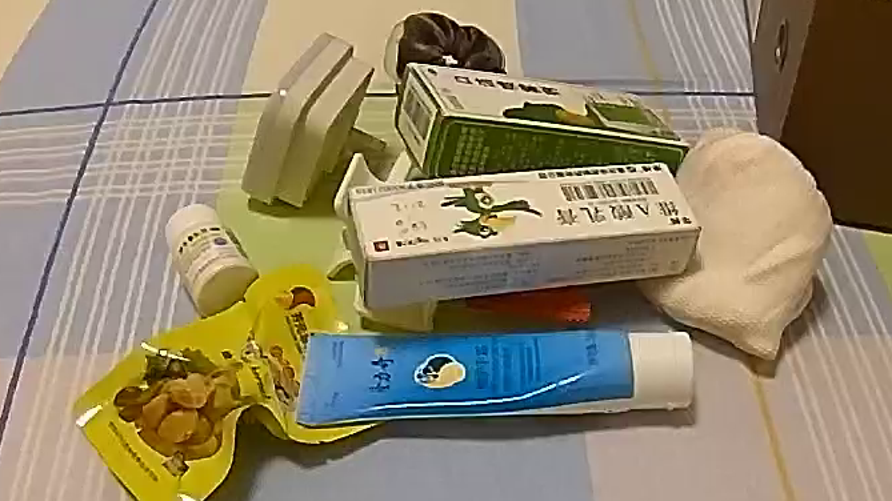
> Hit the yellow snack packet at <159, 419> from its right side, as seen in the image: would it move toward the picture's middle?
no
> A curtain drawn sideways across the camera's view hides the blue tube sooner than the yellow snack packet at <159, 419>. Was it drawn from the left or right?
right
> If I add a logo on one half, which half keeps it off the part of the small carton at <619, 220>, right or left?
left
> Would the NumPy slice img[:, img.shape[1] // 2:] include the part of the small carton at <619, 220>?
yes
